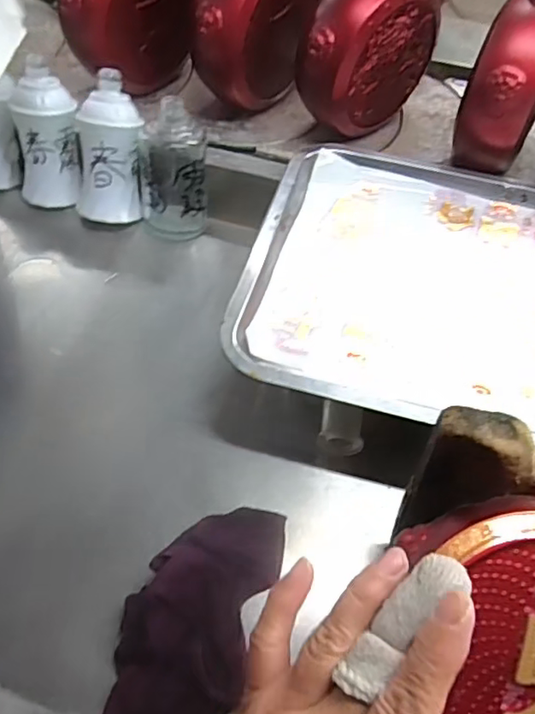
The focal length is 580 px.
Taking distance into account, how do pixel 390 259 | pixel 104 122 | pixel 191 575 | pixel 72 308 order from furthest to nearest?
pixel 72 308 > pixel 104 122 > pixel 390 259 > pixel 191 575

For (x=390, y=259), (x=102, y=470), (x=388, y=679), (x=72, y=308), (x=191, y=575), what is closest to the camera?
(x=388, y=679)

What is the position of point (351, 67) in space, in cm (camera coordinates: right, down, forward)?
(7.1, -24.2, 49.1)

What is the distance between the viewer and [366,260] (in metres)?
0.45

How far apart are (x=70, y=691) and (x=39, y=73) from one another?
0.48 m

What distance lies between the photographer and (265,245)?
1.417ft

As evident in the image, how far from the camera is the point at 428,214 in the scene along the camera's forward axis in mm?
483

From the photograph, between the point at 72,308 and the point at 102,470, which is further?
the point at 102,470

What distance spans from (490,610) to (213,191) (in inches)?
17.90

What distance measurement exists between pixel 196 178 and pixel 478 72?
9.66 inches

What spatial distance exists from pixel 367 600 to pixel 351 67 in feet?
1.41

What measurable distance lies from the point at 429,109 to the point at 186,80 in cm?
25.9

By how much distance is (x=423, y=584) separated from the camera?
22.4 centimetres

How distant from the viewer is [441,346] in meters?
0.41

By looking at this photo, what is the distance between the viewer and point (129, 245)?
21.90 inches

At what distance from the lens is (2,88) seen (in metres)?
0.53

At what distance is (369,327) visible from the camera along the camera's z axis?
1.355 feet

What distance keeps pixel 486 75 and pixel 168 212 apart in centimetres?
29.0

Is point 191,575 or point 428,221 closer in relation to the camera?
point 191,575

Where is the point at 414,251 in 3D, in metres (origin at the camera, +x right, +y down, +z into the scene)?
(0.117, -0.084, 0.462)

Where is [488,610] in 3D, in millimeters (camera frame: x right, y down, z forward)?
(91, 104, 233)

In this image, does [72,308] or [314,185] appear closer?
[314,185]

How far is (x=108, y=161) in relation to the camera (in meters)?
0.51
